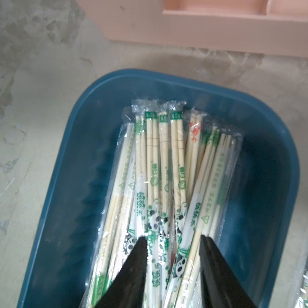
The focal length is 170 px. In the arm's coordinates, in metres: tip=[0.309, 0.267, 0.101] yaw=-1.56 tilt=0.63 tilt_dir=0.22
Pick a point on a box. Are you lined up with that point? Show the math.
Box: pixel (64, 186)
Where the gripper would land if it went straight down: (186, 222)
Gap right in the picture ≈ -0.100 m
Gap up in the picture ≈ 0.030 m
Picture right, in the arm's axes = (cos(yaw), sin(yaw)) = (cos(-1.56), sin(-1.56)) = (0.011, -1.000)
Picture up, in the arm's axes = (-sin(yaw), cos(yaw)) = (1.000, 0.011)
Move = gap right × picture right + gap up × picture up = -0.100 × (0.011, -1.000) + 0.030 × (1.000, 0.011) = (0.029, 0.100) m
New position = tip + move = (0.309, 0.267) + (0.029, 0.100) = (0.338, 0.367) m
Distance to move = √(0.029² + 0.100²) = 0.104 m
Lined up (within 0.02 m)? 0.104 ≥ 0.02, so no
